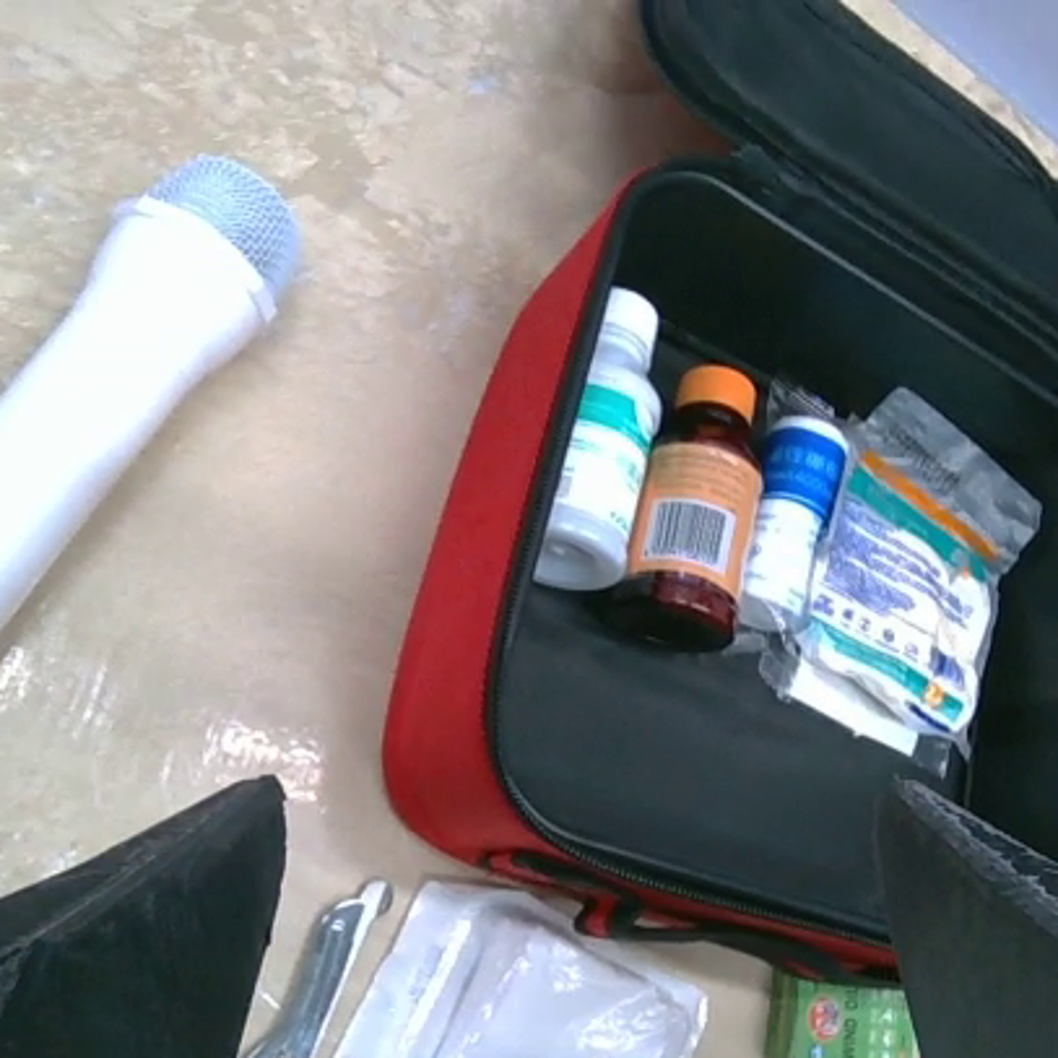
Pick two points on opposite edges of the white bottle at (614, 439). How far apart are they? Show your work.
True size ≈ 10.2 cm
Edges: (574, 590), (650, 306)
Size in the image = √((650 - 574)² + (590 - 306)²) = 294 px
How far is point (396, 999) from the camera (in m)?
0.302
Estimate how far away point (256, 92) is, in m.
0.338
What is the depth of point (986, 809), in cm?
42.4
